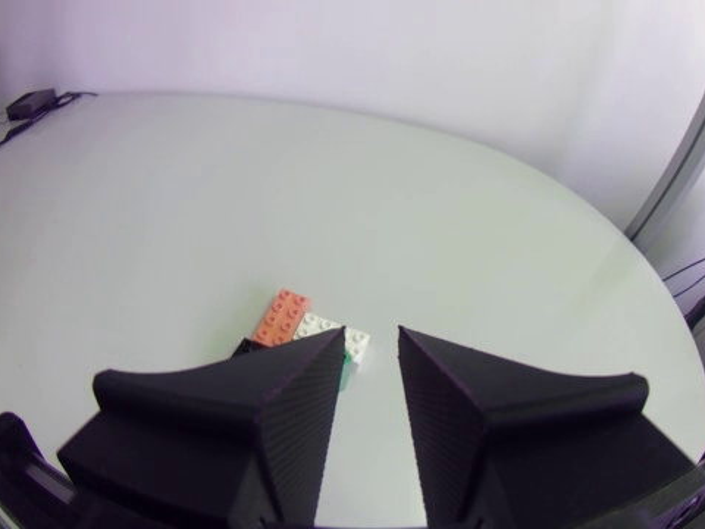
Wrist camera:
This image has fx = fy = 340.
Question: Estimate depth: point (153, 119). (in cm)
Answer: 58.0 centimeters

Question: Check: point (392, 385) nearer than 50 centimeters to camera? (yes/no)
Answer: yes

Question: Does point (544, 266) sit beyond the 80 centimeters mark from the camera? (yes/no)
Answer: no

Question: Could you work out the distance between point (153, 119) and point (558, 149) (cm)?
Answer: 91.7 centimeters

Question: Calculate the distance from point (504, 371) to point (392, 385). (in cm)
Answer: 23.7 centimeters

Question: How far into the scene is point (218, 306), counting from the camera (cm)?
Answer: 31.8 centimeters

